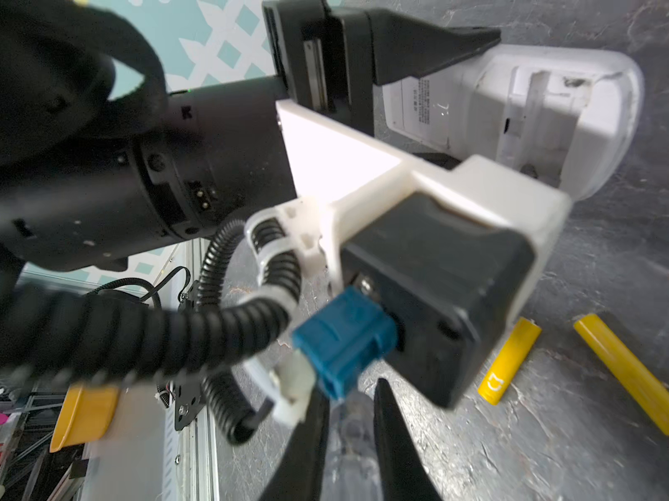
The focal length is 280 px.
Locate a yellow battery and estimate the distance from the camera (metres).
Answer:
[510,359], 0.135 metres

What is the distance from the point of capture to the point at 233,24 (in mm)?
467

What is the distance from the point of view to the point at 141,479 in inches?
16.57

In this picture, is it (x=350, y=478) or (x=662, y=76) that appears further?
(x=662, y=76)

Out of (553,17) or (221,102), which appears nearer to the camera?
(221,102)

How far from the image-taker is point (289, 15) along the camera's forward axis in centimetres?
8.1

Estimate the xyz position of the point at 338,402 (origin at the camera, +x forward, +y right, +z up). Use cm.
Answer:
(17.0, 0.3, -8.4)

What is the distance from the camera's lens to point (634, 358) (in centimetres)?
10.8

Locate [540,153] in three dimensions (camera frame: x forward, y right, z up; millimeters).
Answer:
(122, 95, 42)

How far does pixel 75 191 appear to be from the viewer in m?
0.099

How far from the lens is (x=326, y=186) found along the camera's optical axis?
9.4 centimetres

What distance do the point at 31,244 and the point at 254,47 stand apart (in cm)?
51.5

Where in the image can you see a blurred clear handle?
(351, 429)

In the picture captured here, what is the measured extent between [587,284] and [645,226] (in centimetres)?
3.3

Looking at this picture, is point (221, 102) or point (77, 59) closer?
point (77, 59)

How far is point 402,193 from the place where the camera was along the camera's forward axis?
6.5 centimetres

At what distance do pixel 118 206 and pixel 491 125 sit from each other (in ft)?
0.520

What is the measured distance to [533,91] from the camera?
4.32 inches

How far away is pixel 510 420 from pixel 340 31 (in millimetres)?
172
